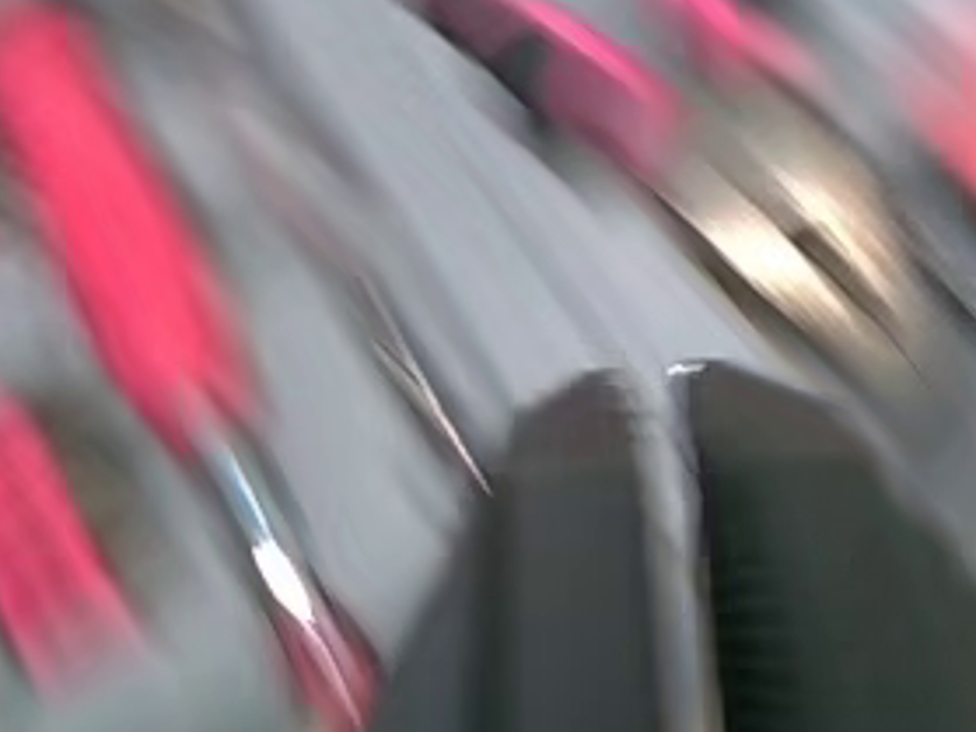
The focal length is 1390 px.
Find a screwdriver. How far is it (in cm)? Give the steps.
Pixel: (120, 239)
Edge pixels: (132, 401), (242, 346)
Span in the image = √((242 − 132)² + (401 − 346)²) = 123 px
Real span ≈ 1.9 cm
Distance = focal length × real span / span in the image = 1390 × 1.9 / 123 = 21.5 cm
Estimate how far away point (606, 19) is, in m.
0.222
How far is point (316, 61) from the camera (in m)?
0.234
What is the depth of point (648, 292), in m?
0.196
